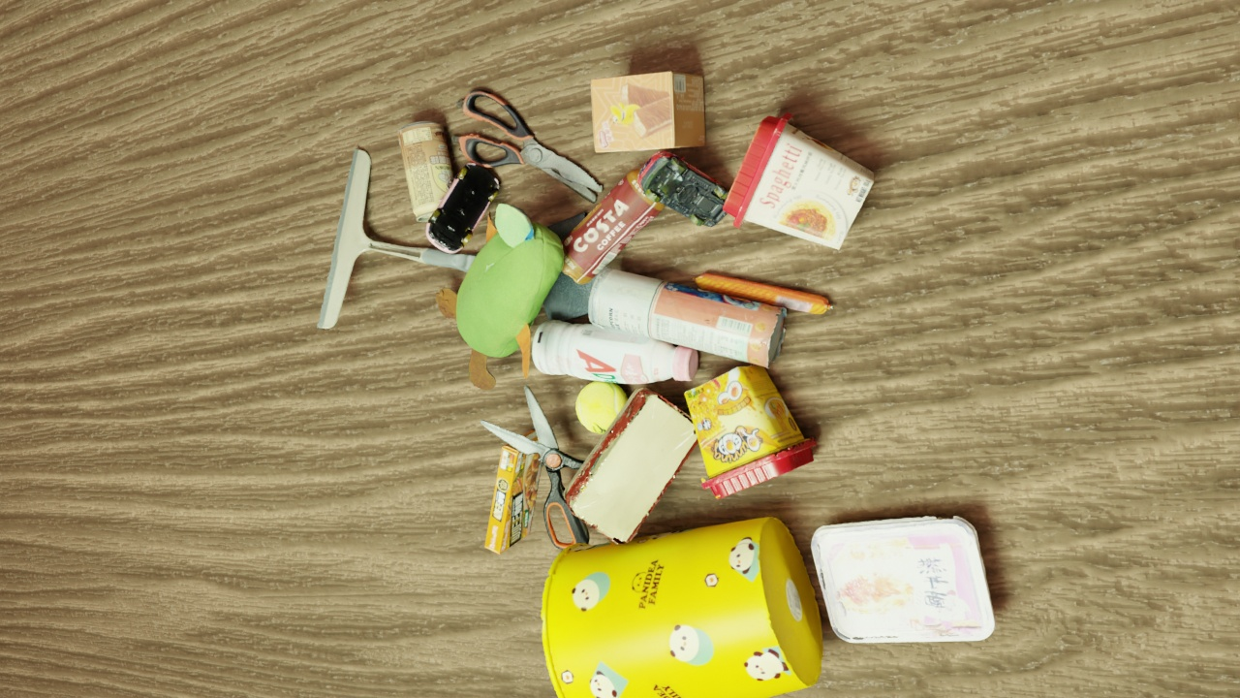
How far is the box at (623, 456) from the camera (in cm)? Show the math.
Opposite edges: (674, 404), (589, 525)
True size ≈ 17.1 cm
Apparent size = √((674 - 589)² + (525 - 404)²) = 148 px
Focal length ≈ 890 px
Depth = focal length · true size / apparent size = 890 · 17.1 / 148 = 102.8 cm
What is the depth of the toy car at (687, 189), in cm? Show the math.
Opposite edges: (644, 165), (723, 217)
True size ≈ 10.2 cm
Apparent size = √((723 - 644)² + (217 - 165)²) = 95 px
Depth = focal length · true size / apparent size = 890 · 10.2 / 95 = 95.6 cm
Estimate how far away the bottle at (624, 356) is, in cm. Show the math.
Opposite edges: (531, 344), (697, 368)
True size ≈ 20.0 cm
Apparent size = √((697 - 531)² + (368 - 344)²) = 168 px
Depth = focal length · true size / apparent size = 890 · 20.0 / 168 = 106.0 cm
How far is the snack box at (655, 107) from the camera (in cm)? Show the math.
Opposite edges: (592, 113), (705, 113)
True size ≈ 12.3 cm
Apparent size = 705 - 592 = 113 px
Depth = focal length · true size / apparent size = 890 · 12.3 / 113 = 96.9 cm
